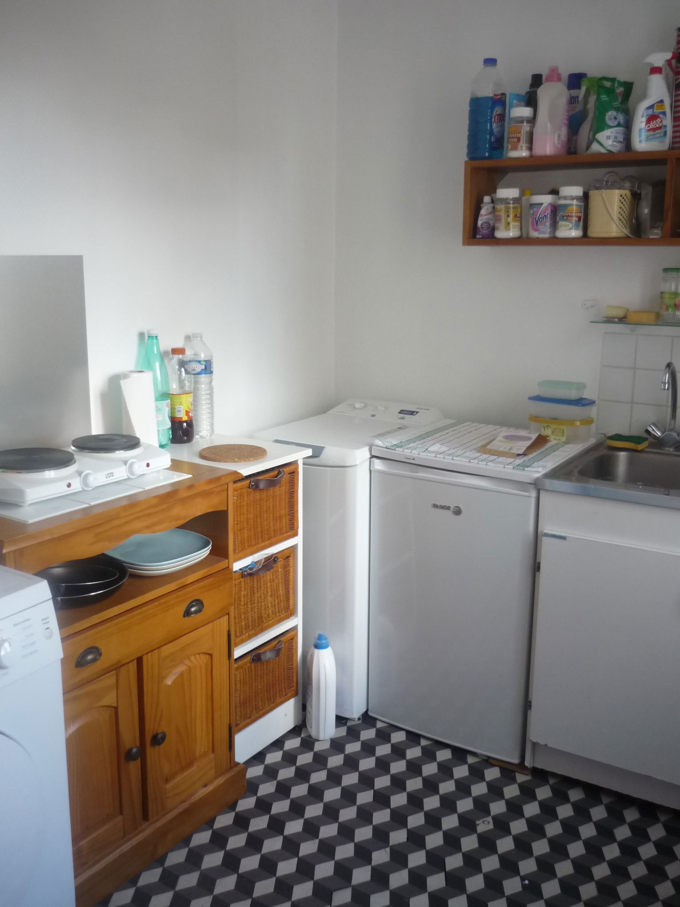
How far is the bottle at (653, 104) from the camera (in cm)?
247.4
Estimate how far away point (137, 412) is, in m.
2.439
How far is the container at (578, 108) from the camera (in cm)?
245.9
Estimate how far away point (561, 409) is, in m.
2.659
